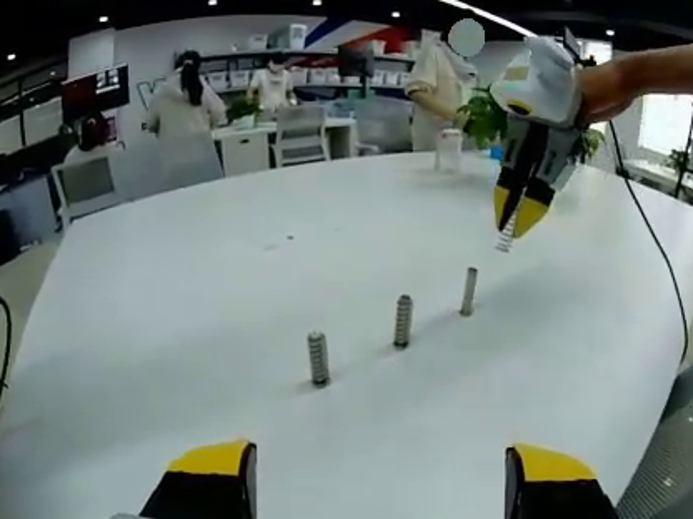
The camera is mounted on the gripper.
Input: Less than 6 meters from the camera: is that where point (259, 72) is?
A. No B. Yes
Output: B. Yes
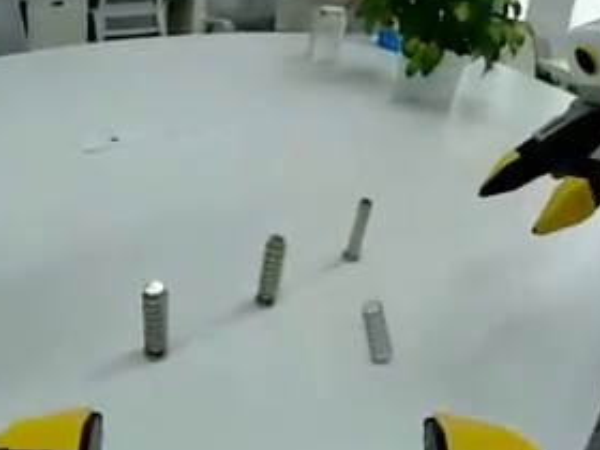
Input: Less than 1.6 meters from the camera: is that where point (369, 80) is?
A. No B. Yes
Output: B. Yes
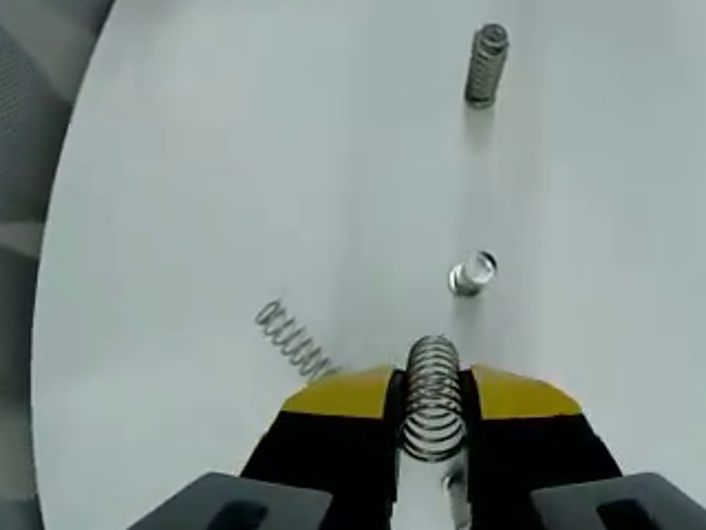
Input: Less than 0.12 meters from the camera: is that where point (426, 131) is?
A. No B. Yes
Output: A. No
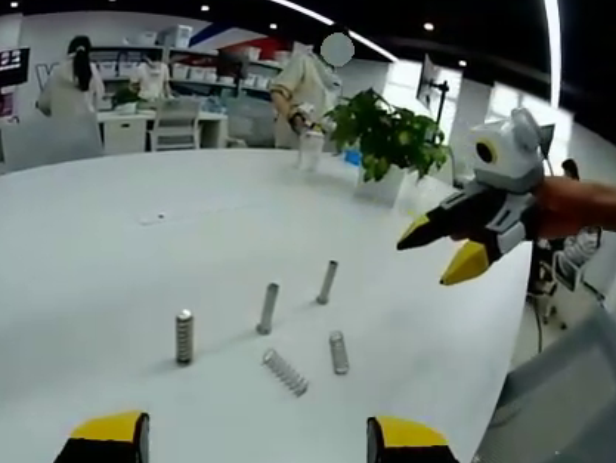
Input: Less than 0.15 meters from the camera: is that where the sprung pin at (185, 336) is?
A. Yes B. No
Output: B. No
